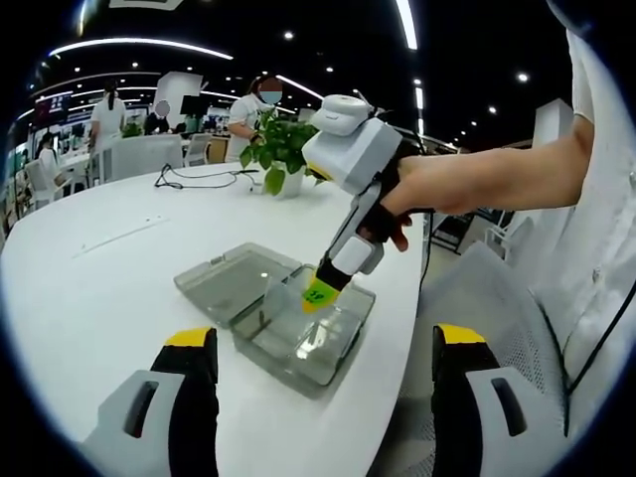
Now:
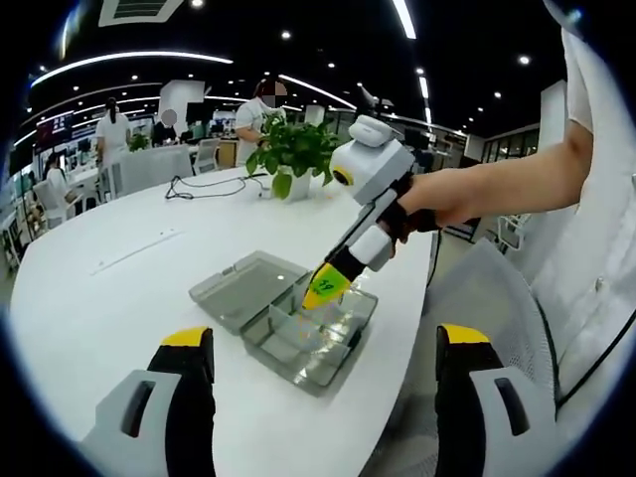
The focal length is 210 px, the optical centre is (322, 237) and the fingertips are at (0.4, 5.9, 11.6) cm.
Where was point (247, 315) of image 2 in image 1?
[237, 307]
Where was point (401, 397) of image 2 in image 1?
[400, 401]
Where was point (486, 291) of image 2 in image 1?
[482, 293]
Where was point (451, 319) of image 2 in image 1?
[446, 320]
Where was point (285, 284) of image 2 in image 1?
[279, 277]
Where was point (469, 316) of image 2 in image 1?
[464, 318]
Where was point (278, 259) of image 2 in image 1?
[270, 252]
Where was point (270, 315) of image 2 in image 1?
[262, 309]
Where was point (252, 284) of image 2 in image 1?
[243, 275]
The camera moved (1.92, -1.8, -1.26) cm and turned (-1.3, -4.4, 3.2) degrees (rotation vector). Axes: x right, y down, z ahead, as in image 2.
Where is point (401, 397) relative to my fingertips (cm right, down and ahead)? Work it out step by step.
Match in image 1: (400, 401)
Lens distortion: too large to triangulate
Depth ≈ 19.3 cm
Right of the camera ≈ 10.0 cm
Down from the camera ≈ 20.3 cm
Offset = (right, down, depth) - fingertips = (10.0, 20.3, 19.3) - (0.4, 5.9, 11.6) = (9.6, 14.4, 7.7) cm
Between the fingers? no
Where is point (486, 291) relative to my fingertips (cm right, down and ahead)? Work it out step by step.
Match in image 1: (482, 293)
Lens distortion: too large to triangulate
Depth ≈ 22.8 cm
Right of the camera ≈ 23.8 cm
Down from the camera ≈ 7.9 cm
Offset = (right, down, depth) - fingertips = (23.8, 7.9, 22.8) - (0.4, 5.9, 11.6) = (23.4, 2.0, 11.2) cm
Between the fingers? no
